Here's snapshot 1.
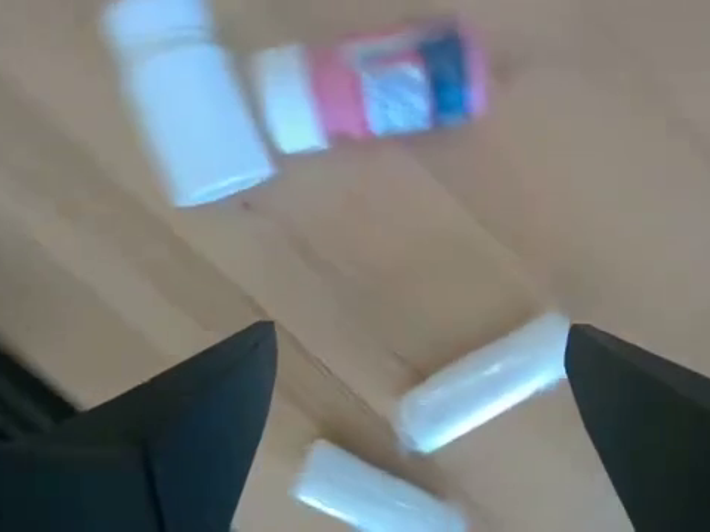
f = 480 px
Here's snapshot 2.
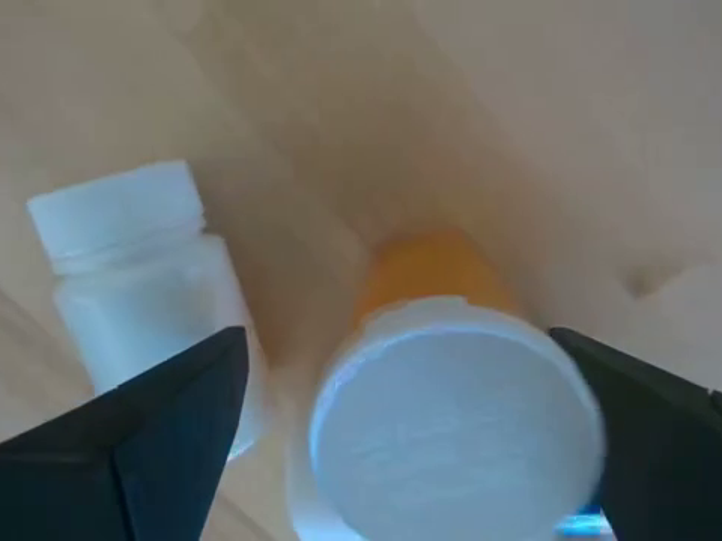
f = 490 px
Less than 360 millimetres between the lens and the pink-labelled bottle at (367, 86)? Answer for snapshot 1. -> Yes
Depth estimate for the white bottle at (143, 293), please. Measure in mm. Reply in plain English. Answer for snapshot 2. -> Close to 104 millimetres.
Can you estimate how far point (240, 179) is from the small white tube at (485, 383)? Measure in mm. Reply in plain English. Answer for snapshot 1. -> About 128 millimetres.
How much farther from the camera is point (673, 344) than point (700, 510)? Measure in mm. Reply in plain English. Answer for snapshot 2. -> It's 67 millimetres deeper.
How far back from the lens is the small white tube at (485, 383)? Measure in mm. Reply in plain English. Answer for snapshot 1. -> About 198 millimetres from the camera.
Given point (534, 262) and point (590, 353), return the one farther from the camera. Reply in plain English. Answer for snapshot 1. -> I think point (534, 262).
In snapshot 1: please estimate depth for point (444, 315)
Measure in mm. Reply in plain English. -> 214 millimetres from the camera.
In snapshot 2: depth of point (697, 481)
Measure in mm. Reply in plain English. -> I'd estimate 67 millimetres.
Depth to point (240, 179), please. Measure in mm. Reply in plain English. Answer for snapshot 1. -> 182 millimetres from the camera.
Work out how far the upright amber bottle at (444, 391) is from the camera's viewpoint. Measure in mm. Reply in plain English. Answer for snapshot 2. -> 71 millimetres.
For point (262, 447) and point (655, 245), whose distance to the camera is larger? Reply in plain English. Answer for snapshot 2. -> Point (262, 447) is the more distant one.
